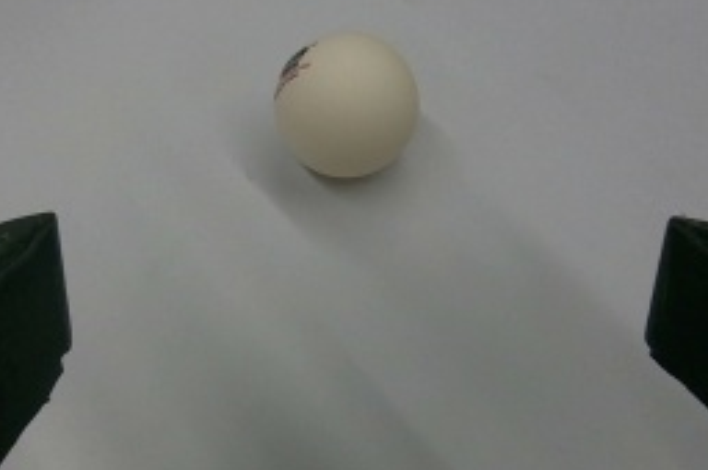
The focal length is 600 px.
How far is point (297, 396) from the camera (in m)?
0.143
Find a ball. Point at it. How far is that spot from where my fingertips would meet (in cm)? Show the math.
Where the fingertips would meet: at (353, 244), depth: about 11.2 cm
Ball: at (347, 106), depth: about 14.9 cm
Forward = object depth - fingertip depth = 14.9 - 11.2 = 3.7 cm
Right of the fingertips: about 0.2 cm
Down from the fingertips: about -3.1 cm
Total distance = sqrt(forward^2 + right^2 + down^2) = sqrt(3.7^2 + 0.2^2 + (-3.1)^2) = 4.8 cm
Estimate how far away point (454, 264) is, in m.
0.163
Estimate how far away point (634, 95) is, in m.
0.198
